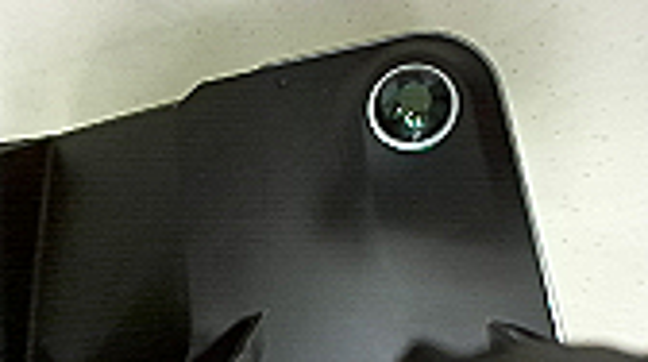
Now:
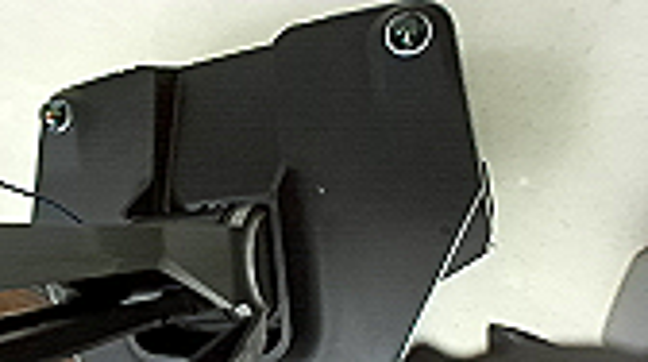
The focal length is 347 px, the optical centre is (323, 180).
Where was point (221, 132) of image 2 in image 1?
[110, 252]
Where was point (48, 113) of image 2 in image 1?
out of view
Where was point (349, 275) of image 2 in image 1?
out of view
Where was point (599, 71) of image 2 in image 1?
out of view
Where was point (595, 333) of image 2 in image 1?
out of view
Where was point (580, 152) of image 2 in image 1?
out of view
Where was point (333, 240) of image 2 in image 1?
out of view
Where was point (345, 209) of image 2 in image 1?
out of view
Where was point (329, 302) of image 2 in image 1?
out of view
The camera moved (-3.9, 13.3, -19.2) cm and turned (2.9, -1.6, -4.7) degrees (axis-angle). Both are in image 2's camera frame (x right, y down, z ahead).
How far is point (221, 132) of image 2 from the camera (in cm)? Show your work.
Match in image 1: (110, 252)
Lens distortion: small
Corrected for the turn = (110, 252) rotated by (-2.9, 1.6, 4.7) degrees = (115, 252)
Disparity in y = 252 - 132 = 120 px
Pixels from centre = 252 - 180 = 72 px
Depth = (focal length × move down - pixels from centre × move ahead) / disparity = (347 × 13.3 - 72 × (-19.2)) / 120 = (4615.1 - (-1382.4)) / 120 = 5997.5 / 120 = 50.0 cm
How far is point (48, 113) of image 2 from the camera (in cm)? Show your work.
Match in image 1: out of view, so can't triangulate
Depth ≈ 53.5 cm
